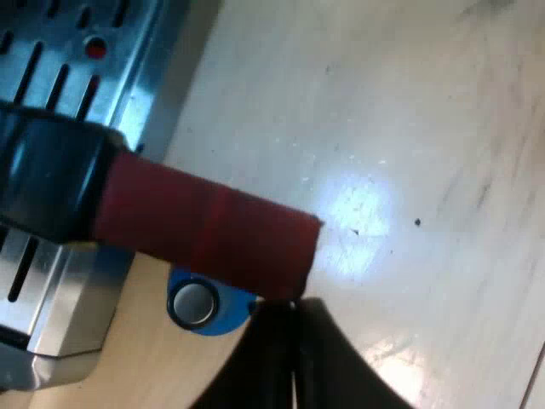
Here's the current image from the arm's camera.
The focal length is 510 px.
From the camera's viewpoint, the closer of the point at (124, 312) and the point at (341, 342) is the point at (341, 342).
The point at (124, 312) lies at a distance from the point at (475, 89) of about 0.24 m.
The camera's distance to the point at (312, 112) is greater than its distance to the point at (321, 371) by 0.22 m.
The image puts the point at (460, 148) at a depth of 0.31 m.
